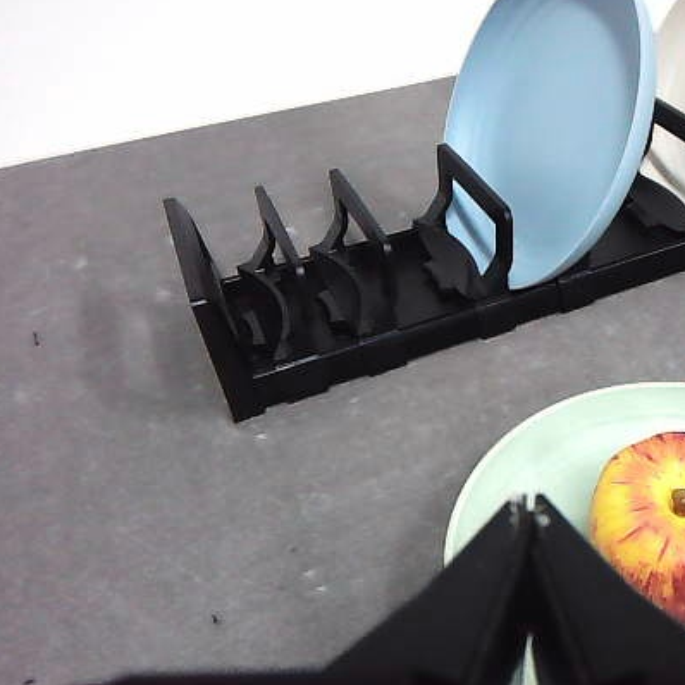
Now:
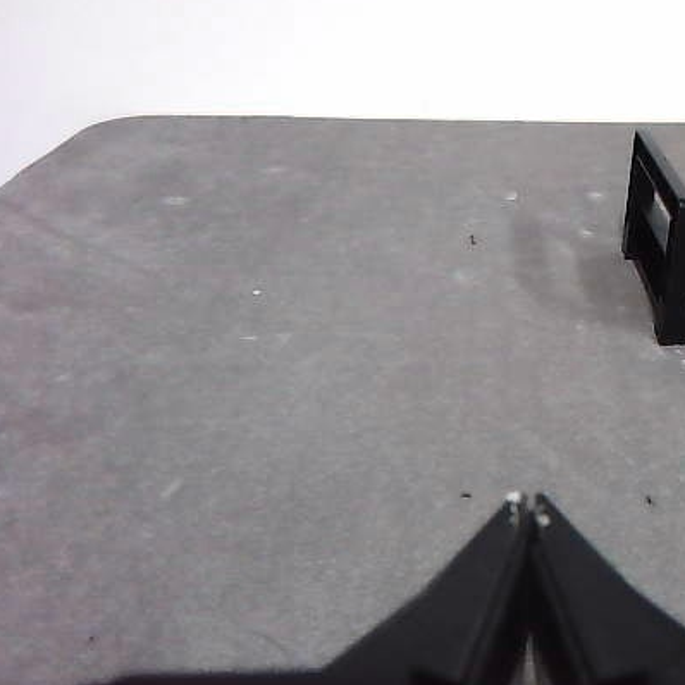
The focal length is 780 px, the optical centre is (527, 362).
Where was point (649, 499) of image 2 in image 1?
[215, 618]
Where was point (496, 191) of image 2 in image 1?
[63, 261]
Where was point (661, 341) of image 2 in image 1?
[237, 418]
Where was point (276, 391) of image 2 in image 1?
out of view
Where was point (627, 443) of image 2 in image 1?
[196, 558]
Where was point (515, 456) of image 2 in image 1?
[80, 616]
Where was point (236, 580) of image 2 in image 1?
out of view
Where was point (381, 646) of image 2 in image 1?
on the gripper
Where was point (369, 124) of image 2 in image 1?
out of view
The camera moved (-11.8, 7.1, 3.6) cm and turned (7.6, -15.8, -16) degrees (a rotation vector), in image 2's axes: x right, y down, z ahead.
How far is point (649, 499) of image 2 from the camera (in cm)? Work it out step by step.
Same point in image 1: (215, 618)
Lens distortion: small
Corrected for the turn = (215, 618) rotated by (-7.6, 15.8, 16) degrees = (366, 646)
Disparity in x = 366 - 649 = -283 px
Pixels from centre = 366 - 527 = -161 px
Depth = (focal length * move right - pixels from centre * move ahead) / disparity = (780 * (-11.8) - (-161) * 3.6) / (-283) = (-9204 - (-579.6)) / (-283) = -8624.4 / (-283) = 30.5 cm
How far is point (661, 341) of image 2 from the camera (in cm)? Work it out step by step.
Same point in image 1: (237, 418)
Lens distortion: small
Corrected for the turn = (237, 418) rotated by (-7.6, 15.8, 16) degrees = (442, 466)
Disparity in x = 442 - 661 = -219 px
Pixels from centre = 442 - 527 = -85 px
Depth = (focal length * move right - pixels from centre * move ahead) / disparity = (780 * (-11.8) - (-85) * 3.6) / (-219) = (-9204 - (-306)) / (-219) = -8898 / (-219) = 40.6 cm
